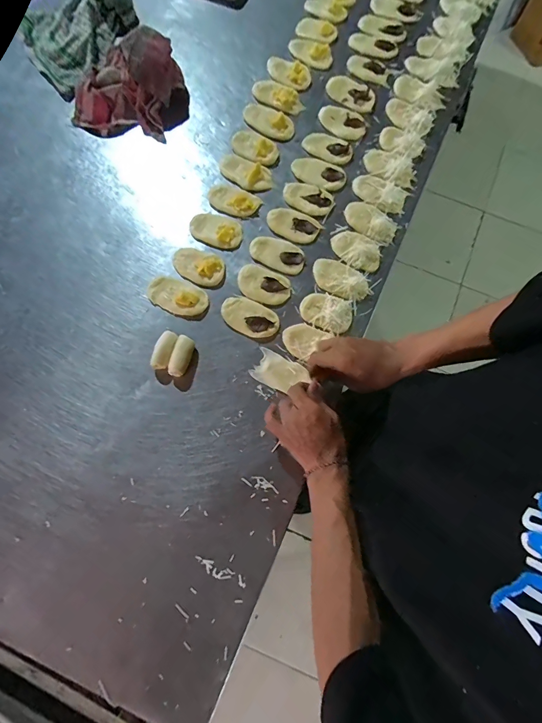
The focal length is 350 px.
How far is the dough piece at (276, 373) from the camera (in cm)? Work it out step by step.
Edges: (261, 359), (310, 382)
Actual size ≈ 8.6 cm
Size in the image = √((310 - 261)² + (382 - 359)²) = 54 px
Distance from the camera = focal length × actual size / size in the image = 350 × 8.6 / 54 = 55.7 cm
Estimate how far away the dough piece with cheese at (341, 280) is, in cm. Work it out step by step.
Edges: (312, 266), (369, 294)
Actual size ≈ 10.6 cm
Size in the image = √((369 - 312)² + (294 - 266)²) = 64 px
Distance from the camera = focal length × actual size / size in the image = 350 × 10.6 / 64 = 58.0 cm
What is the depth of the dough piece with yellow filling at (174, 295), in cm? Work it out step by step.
Edges: (150, 283), (207, 310)
Actual size ≈ 10.4 cm
Size in the image = √((207 - 150)² + (310 - 283)²) = 63 px
Distance from the camera = focal length × actual size / size in the image = 350 × 10.4 / 63 = 57.8 cm
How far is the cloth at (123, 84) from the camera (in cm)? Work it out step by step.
Edges: (74, 100), (189, 100)
Actual size ≈ 20.9 cm
Size in the image = 189 - 74 = 115 px
Distance from the camera = focal length × actual size / size in the image = 350 × 20.9 / 115 = 63.6 cm
